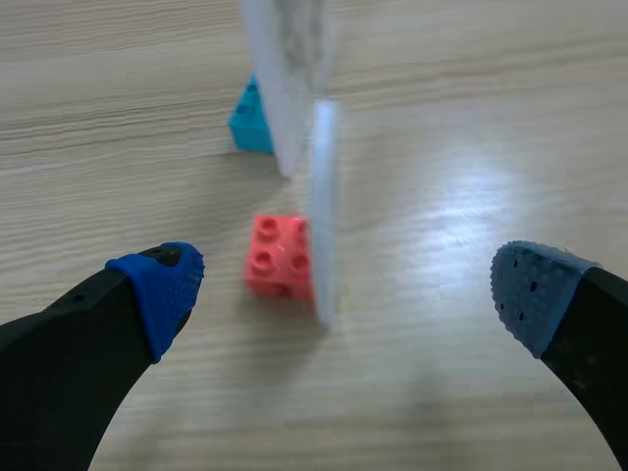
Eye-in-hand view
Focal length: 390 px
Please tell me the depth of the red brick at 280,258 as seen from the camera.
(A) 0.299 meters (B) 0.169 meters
B
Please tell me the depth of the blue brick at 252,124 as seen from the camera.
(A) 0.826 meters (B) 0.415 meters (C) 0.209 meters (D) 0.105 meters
C
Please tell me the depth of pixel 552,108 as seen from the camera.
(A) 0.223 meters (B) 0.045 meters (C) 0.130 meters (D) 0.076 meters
A
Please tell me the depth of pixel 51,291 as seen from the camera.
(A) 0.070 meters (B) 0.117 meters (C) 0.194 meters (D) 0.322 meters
C
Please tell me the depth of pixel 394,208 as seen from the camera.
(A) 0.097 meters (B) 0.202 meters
B
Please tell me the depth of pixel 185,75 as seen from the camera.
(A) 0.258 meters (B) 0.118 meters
A
